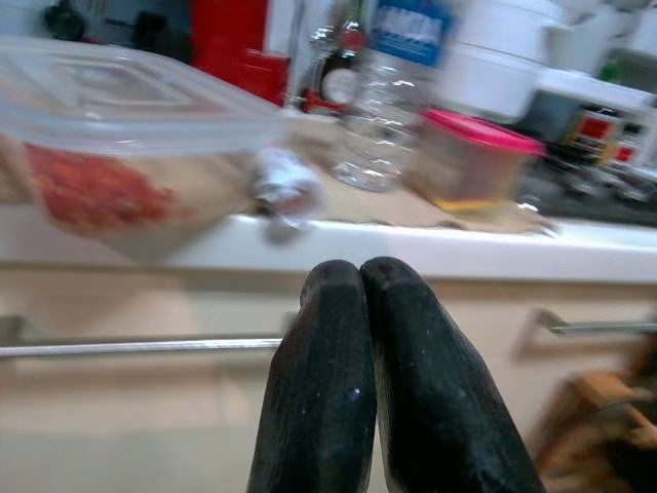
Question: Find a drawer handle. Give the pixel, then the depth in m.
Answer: 133,347, 0.254m

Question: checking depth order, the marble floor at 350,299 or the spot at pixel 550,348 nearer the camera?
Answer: Not found.

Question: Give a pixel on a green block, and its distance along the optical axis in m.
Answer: Green block not found.

